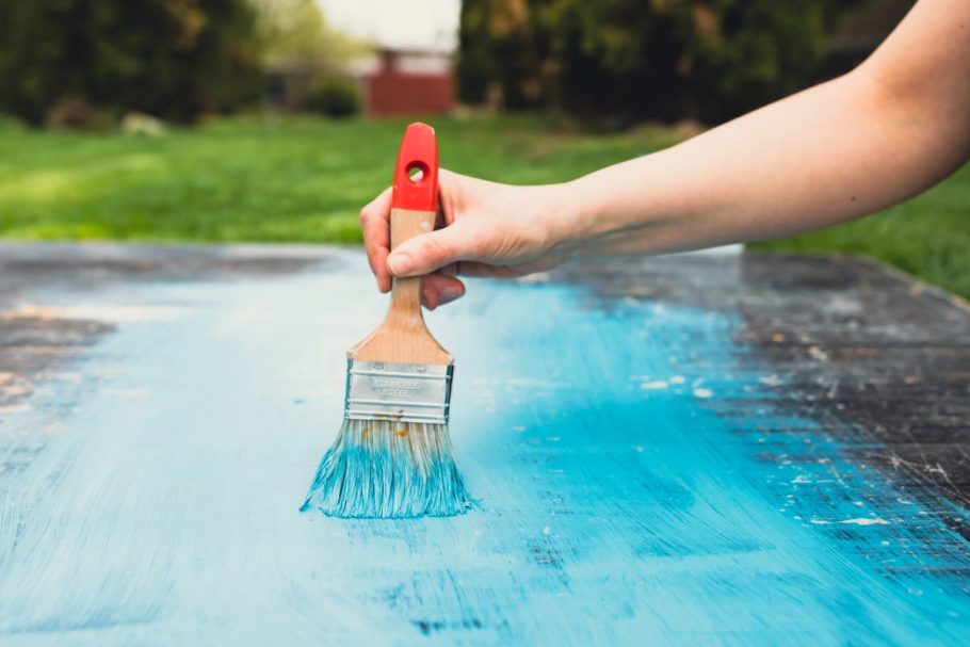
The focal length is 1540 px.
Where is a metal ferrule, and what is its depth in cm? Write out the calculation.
Position in the image: (398, 391)
Opposite edges: (346, 389), (450, 394)
Apparent size = sqrt((450 - 346)**2 + (394 - 389)**2) = 104 px
Actual size ~ 6.0 cm
Distance from the camera = focal length * actual size / apparent size = 1540 * 6.0 / 104 = 88.8 cm
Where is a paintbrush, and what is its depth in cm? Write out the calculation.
Position in the image: (397, 386)
Opposite edges: (384, 517), (422, 124)
Apparent size = sqrt((422 - 384)**2 + (517 - 124)**2) = 395 px
Actual size ~ 22.6 cm
Distance from the camera = focal length * actual size / apparent size = 1540 * 22.6 / 395 = 88.1 cm
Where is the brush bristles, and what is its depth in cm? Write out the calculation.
Position in the image: (389, 473)
Opposite edges: (317, 475), (457, 471)
Apparent size = sqrt((457 - 317)**2 + (475 - 471)**2) = 140 px
Actual size ~ 7.9 cm
Distance from the camera = focal length * actual size / apparent size = 1540 * 7.9 / 140 = 86.9 cm
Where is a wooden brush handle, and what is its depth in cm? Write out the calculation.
Position in the image: (405, 226)
Opposite edges: (399, 360), (420, 124)
Apparent size = sqrt((420 - 399)**2 + (360 - 124)**2) = 237 px
Actual size ~ 13.6 cm
Distance from the camera = focal length * actual size / apparent size = 1540 * 13.6 / 237 = 88.4 cm
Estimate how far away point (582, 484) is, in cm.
89.0
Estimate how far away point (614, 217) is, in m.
0.924
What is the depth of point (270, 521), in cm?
83.0
